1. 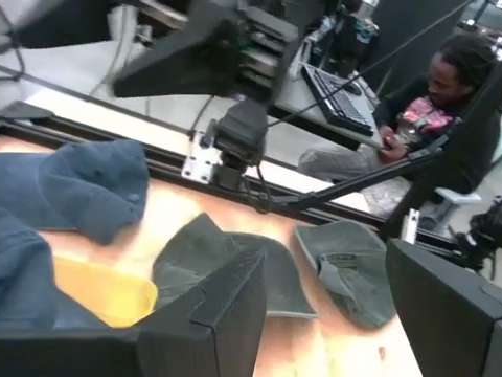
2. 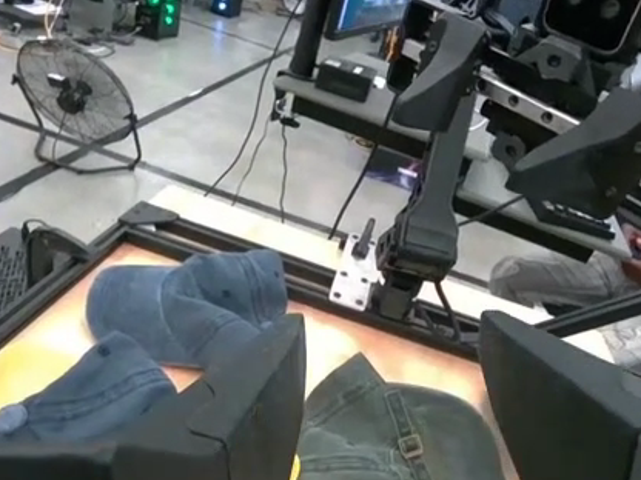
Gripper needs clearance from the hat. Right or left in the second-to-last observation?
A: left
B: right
B

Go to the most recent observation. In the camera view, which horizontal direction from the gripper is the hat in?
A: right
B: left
B

